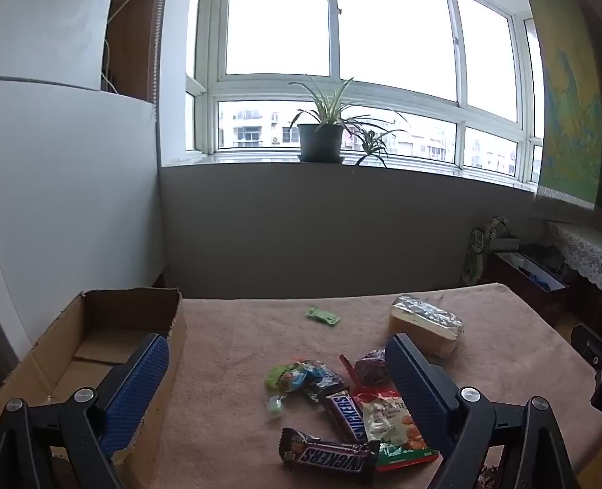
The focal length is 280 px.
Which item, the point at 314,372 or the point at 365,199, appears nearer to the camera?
the point at 314,372

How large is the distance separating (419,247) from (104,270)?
964mm

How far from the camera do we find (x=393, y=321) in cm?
35.9

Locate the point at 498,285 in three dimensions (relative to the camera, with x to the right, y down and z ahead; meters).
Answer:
(0.435, 0.084, 0.503)

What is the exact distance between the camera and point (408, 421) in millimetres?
219

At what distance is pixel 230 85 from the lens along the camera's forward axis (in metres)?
1.348

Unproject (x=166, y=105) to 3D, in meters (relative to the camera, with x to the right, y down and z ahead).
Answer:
(-0.423, -0.458, 0.760)

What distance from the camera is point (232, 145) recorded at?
1521 millimetres

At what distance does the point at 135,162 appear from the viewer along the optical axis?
60.6 centimetres

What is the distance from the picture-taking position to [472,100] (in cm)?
152.5

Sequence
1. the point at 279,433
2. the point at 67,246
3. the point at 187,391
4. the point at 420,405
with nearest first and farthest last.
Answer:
the point at 420,405 < the point at 279,433 < the point at 187,391 < the point at 67,246

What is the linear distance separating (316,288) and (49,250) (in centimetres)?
80.1

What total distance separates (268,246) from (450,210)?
669 mm

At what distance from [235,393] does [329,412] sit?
0.340 ft

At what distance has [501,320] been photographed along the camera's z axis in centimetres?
39.7

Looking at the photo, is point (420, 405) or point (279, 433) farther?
point (279, 433)

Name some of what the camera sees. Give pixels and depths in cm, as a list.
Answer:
- pink cloth-covered table (235,346): 34.3 cm
- small green packet (322,316): 41.1 cm
- white-and-red snack bag (393,428): 21.1 cm
- potted plant (320,135): 80.1 cm
- dark wrapped sweet (371,366): 28.5 cm
- open cardboard box (98,341): 30.1 cm

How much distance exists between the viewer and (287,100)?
4.820 feet
